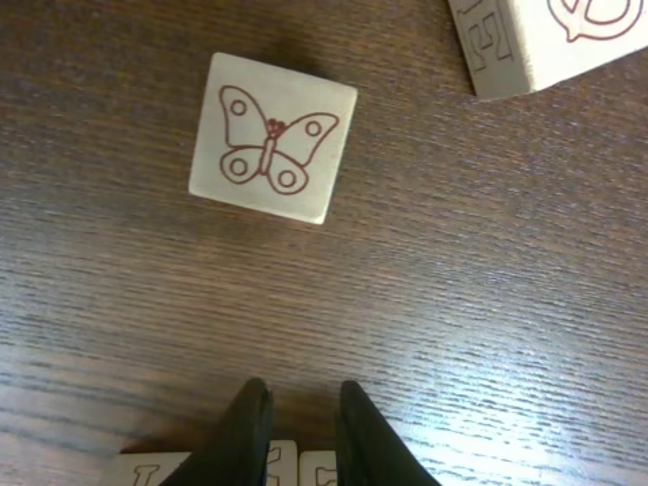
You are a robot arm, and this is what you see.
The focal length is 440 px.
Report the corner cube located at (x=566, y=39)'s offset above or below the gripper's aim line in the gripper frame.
up: 72 millimeters
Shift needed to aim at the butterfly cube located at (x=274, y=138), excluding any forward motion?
left: 5 millimeters, then up: 53 millimeters
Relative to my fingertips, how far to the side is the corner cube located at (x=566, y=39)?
right: 54 millimeters
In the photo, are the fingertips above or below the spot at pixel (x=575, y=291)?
below
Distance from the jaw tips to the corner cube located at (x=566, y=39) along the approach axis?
25 millimeters
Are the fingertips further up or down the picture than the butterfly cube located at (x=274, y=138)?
down
